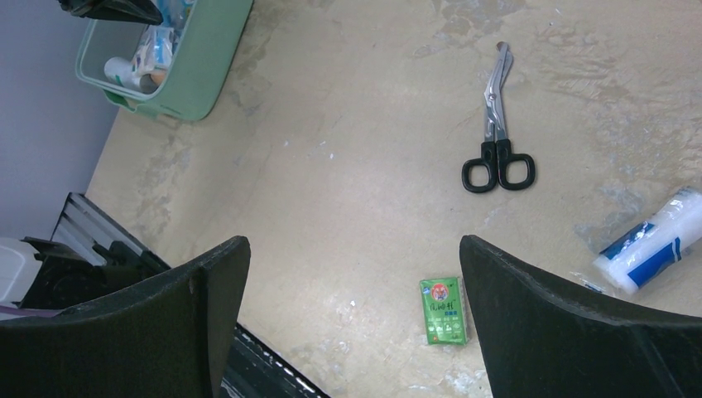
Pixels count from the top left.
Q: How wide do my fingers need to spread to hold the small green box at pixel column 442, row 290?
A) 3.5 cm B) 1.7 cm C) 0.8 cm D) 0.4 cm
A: A) 3.5 cm
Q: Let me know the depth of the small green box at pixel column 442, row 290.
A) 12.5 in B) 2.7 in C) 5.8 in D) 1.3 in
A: A) 12.5 in
